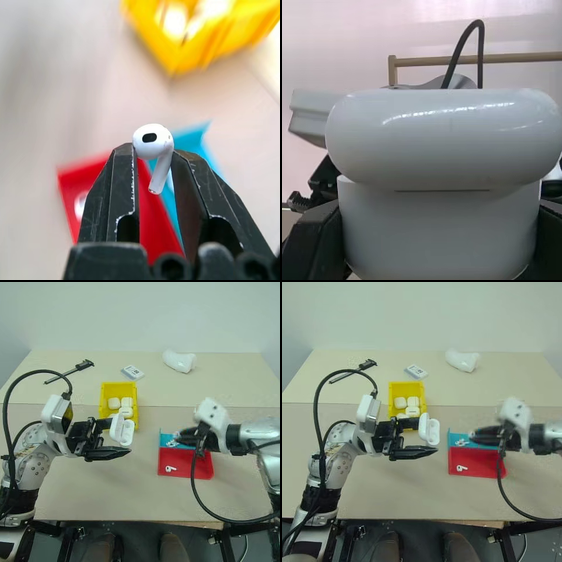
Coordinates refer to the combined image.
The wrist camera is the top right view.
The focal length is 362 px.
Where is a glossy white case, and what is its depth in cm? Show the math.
Location: (443, 186)
Endpoints: (337, 189), (540, 189)
Span in the image = 540 − 337 = 203 px
Real span ≈ 4.8 cm
Distance = focal length × real span ÷ span in the image = 362 × 4.8 ÷ 203 = 8.6 cm
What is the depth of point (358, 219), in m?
0.087
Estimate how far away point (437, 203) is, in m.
0.085
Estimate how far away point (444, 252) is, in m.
0.088
